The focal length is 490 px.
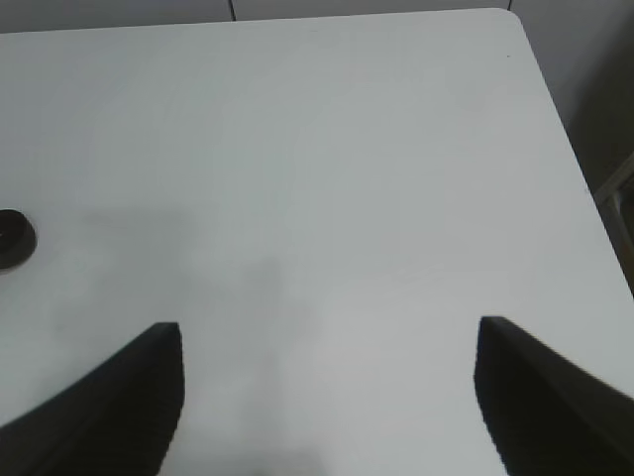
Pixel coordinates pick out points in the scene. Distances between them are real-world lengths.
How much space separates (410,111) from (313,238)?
164 millimetres

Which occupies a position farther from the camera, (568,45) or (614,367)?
(568,45)

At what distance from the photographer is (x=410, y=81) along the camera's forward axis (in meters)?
0.494

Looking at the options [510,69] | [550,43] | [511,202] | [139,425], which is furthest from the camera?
[550,43]

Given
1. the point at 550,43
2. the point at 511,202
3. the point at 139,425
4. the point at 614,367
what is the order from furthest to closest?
the point at 550,43 → the point at 511,202 → the point at 614,367 → the point at 139,425

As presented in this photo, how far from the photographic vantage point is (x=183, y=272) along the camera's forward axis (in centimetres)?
39.4

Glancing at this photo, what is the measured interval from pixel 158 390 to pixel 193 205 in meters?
0.354

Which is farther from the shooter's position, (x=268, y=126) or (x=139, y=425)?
(x=268, y=126)

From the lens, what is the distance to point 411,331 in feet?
1.191

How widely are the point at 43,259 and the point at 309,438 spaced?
0.832ft

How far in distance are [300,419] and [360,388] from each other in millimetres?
45

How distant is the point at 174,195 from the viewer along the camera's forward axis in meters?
0.435

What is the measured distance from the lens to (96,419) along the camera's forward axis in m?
0.077

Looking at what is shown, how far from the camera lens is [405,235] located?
405mm

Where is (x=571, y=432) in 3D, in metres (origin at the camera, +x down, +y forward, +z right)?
(0.030, 0.070, 0.036)

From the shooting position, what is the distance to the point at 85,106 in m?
0.497

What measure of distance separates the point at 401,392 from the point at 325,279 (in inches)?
3.93

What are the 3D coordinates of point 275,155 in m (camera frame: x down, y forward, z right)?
(-0.060, 0.454, -0.038)

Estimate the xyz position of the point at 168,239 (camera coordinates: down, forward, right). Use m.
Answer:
(0.015, 0.410, -0.123)

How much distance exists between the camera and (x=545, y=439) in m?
0.069

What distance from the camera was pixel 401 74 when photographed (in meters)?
0.500

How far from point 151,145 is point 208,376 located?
0.403 meters

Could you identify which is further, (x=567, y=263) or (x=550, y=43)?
(x=550, y=43)
